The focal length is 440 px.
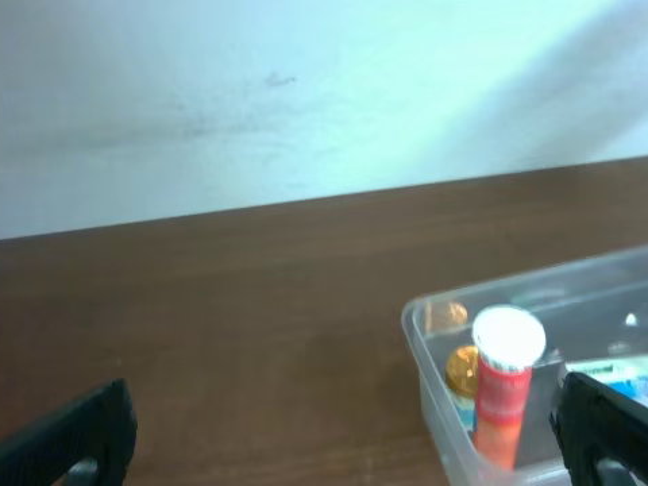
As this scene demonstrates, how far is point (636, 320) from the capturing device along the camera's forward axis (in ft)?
1.15

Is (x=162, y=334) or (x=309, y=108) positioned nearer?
(x=162, y=334)

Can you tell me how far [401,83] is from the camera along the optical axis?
22.57 inches

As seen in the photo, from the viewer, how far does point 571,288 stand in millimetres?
325

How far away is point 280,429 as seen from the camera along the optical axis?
35.1 cm

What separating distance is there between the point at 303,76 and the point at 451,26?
19.6 centimetres

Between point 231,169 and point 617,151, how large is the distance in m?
0.57

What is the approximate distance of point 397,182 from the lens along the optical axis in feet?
2.15

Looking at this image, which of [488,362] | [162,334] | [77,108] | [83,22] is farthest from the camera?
[77,108]

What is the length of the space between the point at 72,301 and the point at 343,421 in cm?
37.1

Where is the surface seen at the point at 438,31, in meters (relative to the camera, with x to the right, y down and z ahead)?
(0.143, -0.264, 0.538)

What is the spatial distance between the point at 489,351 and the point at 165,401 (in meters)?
0.30

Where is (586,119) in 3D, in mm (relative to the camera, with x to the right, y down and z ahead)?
(376, -177, 601)

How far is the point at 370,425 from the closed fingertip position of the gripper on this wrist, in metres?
0.27

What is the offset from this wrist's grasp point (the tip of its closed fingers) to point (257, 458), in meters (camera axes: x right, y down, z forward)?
(-0.055, 0.130, 0.240)

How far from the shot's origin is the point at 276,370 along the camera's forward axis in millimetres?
403

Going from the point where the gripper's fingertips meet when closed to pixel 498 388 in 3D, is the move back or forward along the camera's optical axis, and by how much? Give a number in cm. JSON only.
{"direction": "forward", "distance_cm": 13.0}

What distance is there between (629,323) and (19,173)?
30.16 inches

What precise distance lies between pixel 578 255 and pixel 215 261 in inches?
17.01

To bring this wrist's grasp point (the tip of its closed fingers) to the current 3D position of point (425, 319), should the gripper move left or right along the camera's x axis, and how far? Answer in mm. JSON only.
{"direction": "right", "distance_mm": 66}

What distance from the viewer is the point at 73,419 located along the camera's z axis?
0.254ft

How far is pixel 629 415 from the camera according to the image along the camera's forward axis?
0.07 m

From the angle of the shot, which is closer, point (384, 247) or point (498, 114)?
point (384, 247)

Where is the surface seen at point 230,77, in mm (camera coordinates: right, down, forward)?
(-120, -213, 570)

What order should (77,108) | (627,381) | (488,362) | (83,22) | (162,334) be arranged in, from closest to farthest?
(488,362) < (627,381) < (162,334) < (83,22) < (77,108)

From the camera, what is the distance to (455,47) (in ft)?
1.80
